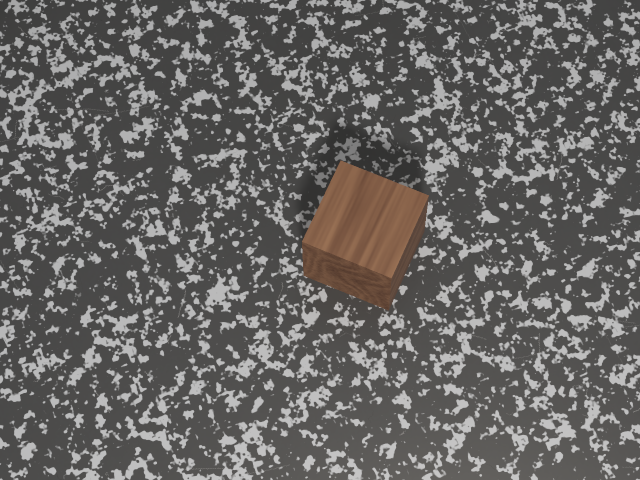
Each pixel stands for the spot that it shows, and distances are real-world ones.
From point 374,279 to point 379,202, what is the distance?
0.120 ft

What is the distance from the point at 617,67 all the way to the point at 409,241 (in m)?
0.16

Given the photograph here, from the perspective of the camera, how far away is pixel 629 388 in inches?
32.65

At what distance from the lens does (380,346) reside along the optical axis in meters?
0.84

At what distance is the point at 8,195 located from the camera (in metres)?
0.87

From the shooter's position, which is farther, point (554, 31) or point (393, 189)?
point (554, 31)

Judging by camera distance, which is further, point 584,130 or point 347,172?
point 584,130

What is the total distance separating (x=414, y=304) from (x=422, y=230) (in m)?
0.04

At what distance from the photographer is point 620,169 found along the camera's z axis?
87.2 centimetres

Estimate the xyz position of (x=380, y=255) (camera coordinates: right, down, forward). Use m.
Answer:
(0.028, 0.007, 0.807)

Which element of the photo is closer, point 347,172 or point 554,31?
point 347,172

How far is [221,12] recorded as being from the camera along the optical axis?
90.7 centimetres

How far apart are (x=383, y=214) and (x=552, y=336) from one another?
0.10 metres

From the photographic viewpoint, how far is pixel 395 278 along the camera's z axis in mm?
819

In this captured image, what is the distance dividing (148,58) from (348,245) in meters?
0.17

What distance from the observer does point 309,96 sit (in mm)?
888

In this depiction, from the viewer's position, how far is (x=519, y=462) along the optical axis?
816mm

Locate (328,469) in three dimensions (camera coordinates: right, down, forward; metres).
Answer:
(0.004, 0.109, 0.816)

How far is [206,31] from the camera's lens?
0.90m

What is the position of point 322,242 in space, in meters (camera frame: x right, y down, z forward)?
(0.001, 0.001, 0.809)
